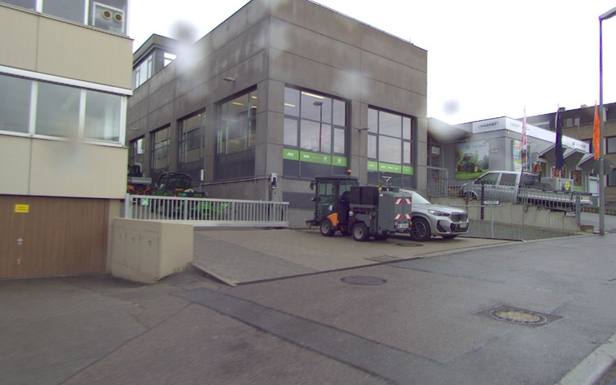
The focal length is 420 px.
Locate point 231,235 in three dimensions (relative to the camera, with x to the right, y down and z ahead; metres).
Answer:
(-2.30, 1.25, 12.41)

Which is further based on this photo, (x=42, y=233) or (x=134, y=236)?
(x=42, y=233)

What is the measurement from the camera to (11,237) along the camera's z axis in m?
10.4

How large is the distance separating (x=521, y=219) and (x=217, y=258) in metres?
14.6

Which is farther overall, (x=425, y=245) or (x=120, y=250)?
(x=425, y=245)

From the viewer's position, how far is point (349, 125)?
60.4 ft

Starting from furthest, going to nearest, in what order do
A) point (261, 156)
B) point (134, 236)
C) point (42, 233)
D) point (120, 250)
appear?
point (261, 156), point (42, 233), point (120, 250), point (134, 236)

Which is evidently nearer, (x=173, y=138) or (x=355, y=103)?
(x=355, y=103)

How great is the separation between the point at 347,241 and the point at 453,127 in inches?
807

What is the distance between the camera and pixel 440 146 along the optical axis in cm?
3223

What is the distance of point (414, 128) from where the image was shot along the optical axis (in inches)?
844

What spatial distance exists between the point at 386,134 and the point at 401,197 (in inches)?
339

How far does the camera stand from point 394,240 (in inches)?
501

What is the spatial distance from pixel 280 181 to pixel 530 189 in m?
11.6

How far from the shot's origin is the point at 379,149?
1970 centimetres

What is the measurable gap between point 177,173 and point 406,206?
36.3 feet

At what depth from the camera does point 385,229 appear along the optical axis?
12.1 meters

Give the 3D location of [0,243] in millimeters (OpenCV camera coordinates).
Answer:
(-7967, 1262, 10236)

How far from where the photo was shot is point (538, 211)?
17853 millimetres

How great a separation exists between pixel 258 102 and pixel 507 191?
39.4ft

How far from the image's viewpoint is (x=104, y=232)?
38.8ft

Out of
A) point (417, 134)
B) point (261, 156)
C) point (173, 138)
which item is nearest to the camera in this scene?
point (261, 156)

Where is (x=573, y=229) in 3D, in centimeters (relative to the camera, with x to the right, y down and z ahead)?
(1013, 137, 1664)
